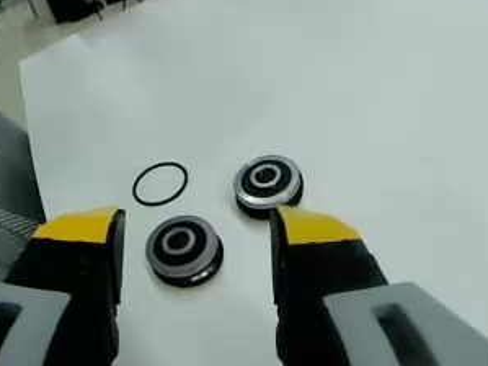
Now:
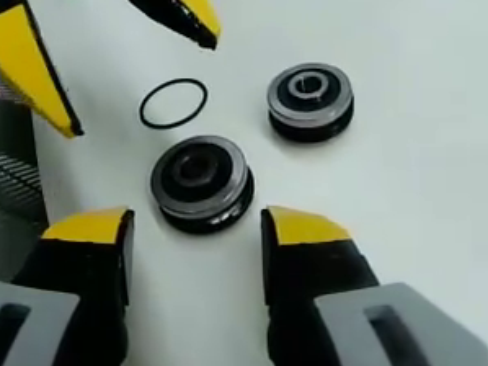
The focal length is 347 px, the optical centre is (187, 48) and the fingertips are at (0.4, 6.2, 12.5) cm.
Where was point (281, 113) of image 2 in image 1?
[244, 199]
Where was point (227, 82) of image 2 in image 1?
[204, 165]
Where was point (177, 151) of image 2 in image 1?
[164, 228]
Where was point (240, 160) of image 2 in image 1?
[213, 235]
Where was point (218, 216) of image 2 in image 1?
[198, 274]
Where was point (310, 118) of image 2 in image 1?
[267, 202]
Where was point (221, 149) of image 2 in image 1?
[198, 226]
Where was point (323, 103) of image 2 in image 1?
[278, 189]
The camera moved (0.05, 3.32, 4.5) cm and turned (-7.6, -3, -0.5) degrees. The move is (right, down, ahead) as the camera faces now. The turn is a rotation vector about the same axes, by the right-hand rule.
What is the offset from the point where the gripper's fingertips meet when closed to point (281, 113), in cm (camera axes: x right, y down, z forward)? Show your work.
Same point in image 1: (244, 199)
Lens distortion: too large to triangulate
Depth by eye ≈ 15.0 cm
Right of the camera ≈ 4.2 cm
Down from the camera ≈ 2.9 cm
From the fingertips = (right, down, depth) − fingertips = (4.2, 2.9, 15.0) − (0.4, 6.2, 12.5) = (3.8, -3.3, 2.5) cm
Would closing now pinch that exact spot? no
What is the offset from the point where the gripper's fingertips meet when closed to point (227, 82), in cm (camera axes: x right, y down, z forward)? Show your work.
Same point in image 1: (204, 165)
Lens distortion: too large to triangulate
Depth by eye ≈ 20.9 cm
Right of the camera = (x − centre x) × depth / focal length = (227 − 187) × 20.9 / 347 = 2.4 cm
Down from the camera = (y − centre y) × depth / focal length = (82 − 48) × 20.9 / 347 = 2.0 cm
From the fingertips = (right, down, depth) − fingertips = (2.4, 2.0, 20.9) − (0.4, 6.2, 12.5) = (2.0, -4.2, 8.4) cm
Would closing now pinch that exact spot? no
